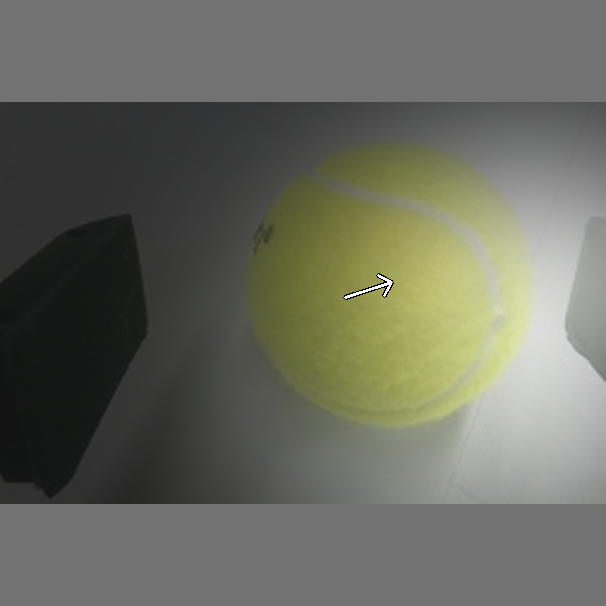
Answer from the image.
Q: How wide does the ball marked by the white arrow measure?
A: Somewhere near 6.0 cm.
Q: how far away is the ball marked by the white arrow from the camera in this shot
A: Roughly 9.4 cm from the viewpoint.
